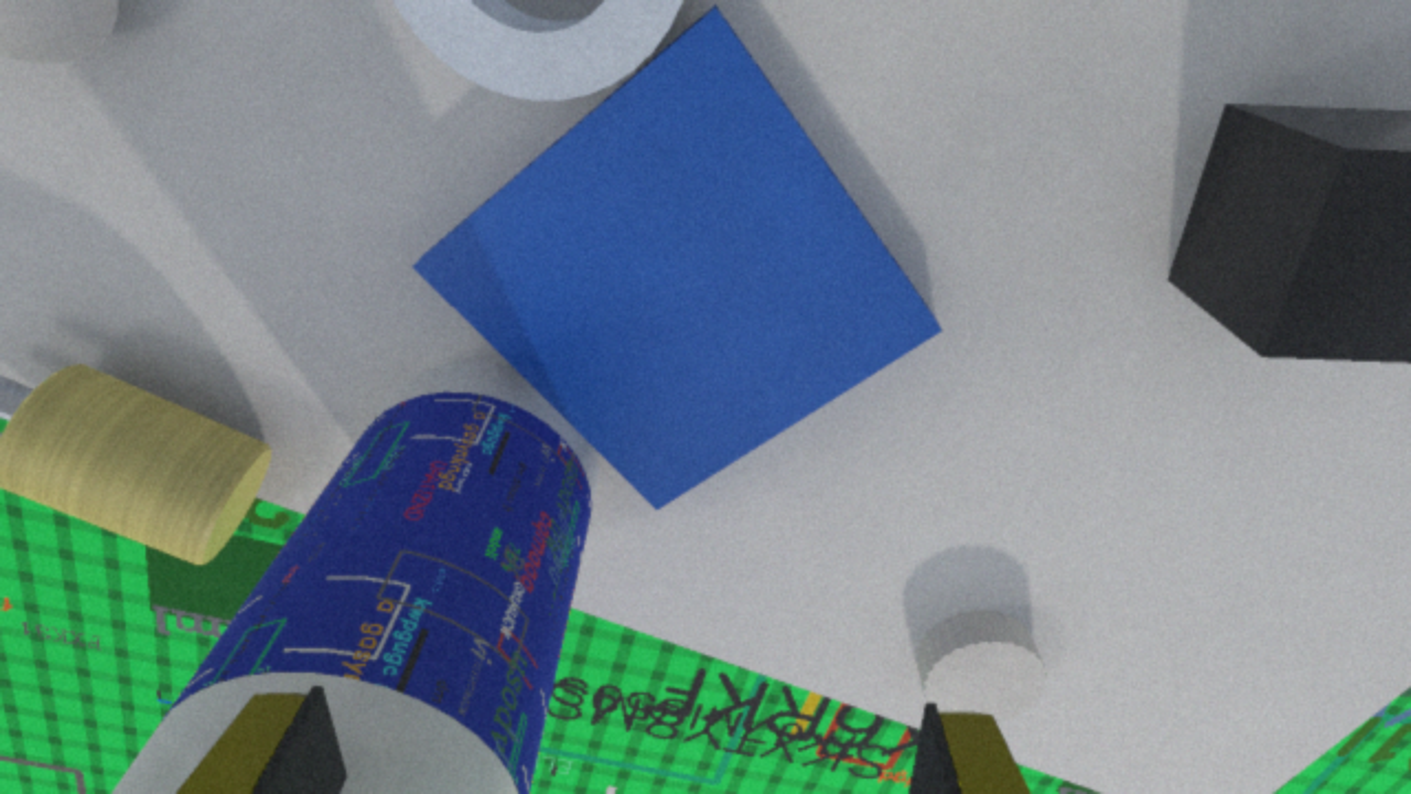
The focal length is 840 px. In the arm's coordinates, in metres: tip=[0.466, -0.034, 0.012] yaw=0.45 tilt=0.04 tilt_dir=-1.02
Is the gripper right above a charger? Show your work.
Charger: pixel (128, 462)
Where the gripper would land: (671, 349)
Gap right in the picture ≈ -0.120 m
Gap up in the picture ≈ -0.021 m
Picture right, in the arm's axes = (cos(yaw), sin(yaw)) = (cos(0.45), sin(0.45)) = (0.900, 0.435)
Picture up, in the arm's axes = (-sin(yaw), cos(yaw)) = (-0.435, 0.900)
Move = gap right × picture right + gap up × picture up = -0.120 × (0.900, 0.435) + (-0.021) × (-0.435, 0.900) = (-0.099, -0.071) m
Goal = tip + move = (0.466, -0.034) + (-0.099, -0.071) = (0.367, -0.105) m
Length of the move = √((-0.099)² + (-0.071)²) = 0.122 m
Lined up (within 0.02 m)? 0.122 ≥ 0.02, so no
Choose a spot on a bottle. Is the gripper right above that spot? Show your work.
Bottle: pixel (415, 596)
Where the gripper would land: (671, 349)
Gap right in the picture ≈ -0.037 m
Gap up in the picture ≈ -0.011 m
Picture right, in the arm's axes = (cos(yaw), sin(yaw)) = (cos(0.45), sin(0.45)) = (0.900, 0.435)
Picture up, in the arm's axes = (-sin(yaw), cos(yaw)) = (-0.435, 0.900)
Move = gap right × picture right + gap up × picture up = -0.037 × (0.900, 0.435) + (-0.011) × (-0.435, 0.900) = (-0.029, -0.026) m
Goal = tip + move = (0.466, -0.034) + (-0.029, -0.026) = (0.437, -0.060) m
Length of the move = √((-0.029)² + (-0.026)²) = 0.039 m
Lined up (within 0.02 m)? 0.039 ≥ 0.02, so no
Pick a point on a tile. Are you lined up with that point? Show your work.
Tile: pixel (682, 270)
Where the gripper would land: (671, 349)
Gap right in the picture ≈ 0.003 m
Gap up in the picture ≈ 0.020 m
Picture right, in the arm's axes = (cos(yaw), sin(yaw)) = (cos(0.45), sin(0.45)) = (0.900, 0.435)
Picture up, in the arm's axes = (-sin(yaw), cos(yaw)) = (-0.435, 0.900)
Move = gap right × picture right + gap up × picture up = 0.003 × (0.900, 0.435) + 0.020 × (-0.435, 0.900) = (-0.006, 0.019) m
Goal = tip + move = (0.466, -0.034) + (-0.006, 0.019) = (0.460, -0.015) m
Length of the move = √((-0.006)² + 0.019²) = 0.01992 m
Lined up (within 0.02 m)? 0.01992 < 0.02, so yes
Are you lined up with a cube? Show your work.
Cube: pixel (1304, 232)
Where the gripper would land: (671, 349)
Gap right in the picture ≈ 0.113 m
Gap up in the picture ≈ 0.039 m
Picture right, in the arm's axes = (cos(yaw), sin(yaw)) = (cos(0.45), sin(0.45)) = (0.900, 0.435)
Picture up, in the arm's axes = (-sin(yaw), cos(yaw)) = (-0.435, 0.900)
Move = gap right × picture right + gap up × picture up = 0.113 × (0.900, 0.435) + 0.039 × (-0.435, 0.900) = (0.085, 0.084) m
Goal = tip + move = (0.466, -0.034) + (0.085, 0.084) = (0.551, 0.050) m
Length of the move = √(0.085² + 0.084²) = 0.120 m
Lined up (within 0.02 m)? 0.120 ≥ 0.02, so no
